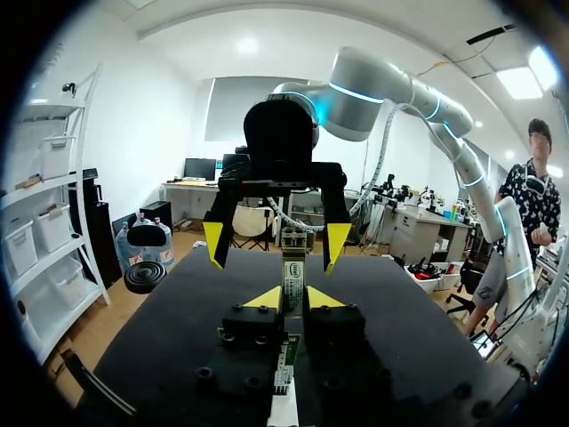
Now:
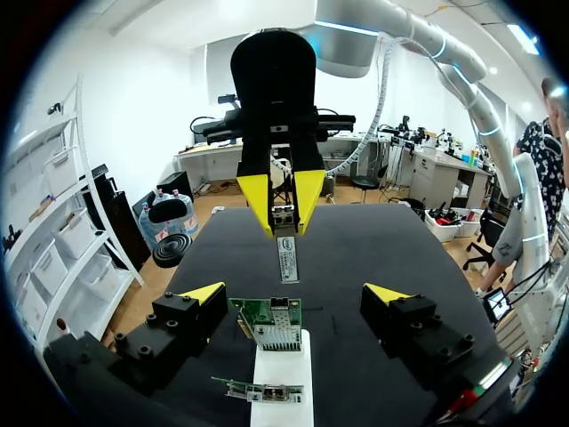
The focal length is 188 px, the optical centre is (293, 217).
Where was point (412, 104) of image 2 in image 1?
[399, 162]
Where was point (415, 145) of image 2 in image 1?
[398, 203]
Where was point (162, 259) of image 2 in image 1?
[133, 283]
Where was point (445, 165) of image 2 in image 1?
[427, 221]
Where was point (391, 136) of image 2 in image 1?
[375, 194]
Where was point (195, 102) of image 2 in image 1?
[191, 135]
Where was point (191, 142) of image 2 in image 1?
[181, 174]
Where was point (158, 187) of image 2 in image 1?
[141, 210]
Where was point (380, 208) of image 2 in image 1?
[365, 260]
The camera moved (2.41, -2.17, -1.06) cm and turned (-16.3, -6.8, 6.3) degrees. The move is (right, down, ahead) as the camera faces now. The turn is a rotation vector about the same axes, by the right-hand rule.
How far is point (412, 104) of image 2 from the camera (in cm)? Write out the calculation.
Match in image 1: (399, 162)
Lens distortion: too large to triangulate
Estimated depth ≈ 209.7 cm
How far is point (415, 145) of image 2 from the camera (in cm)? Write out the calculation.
Match in image 1: (398, 203)
Lens distortion: too large to triangulate
Estimated depth ≈ 159.0 cm
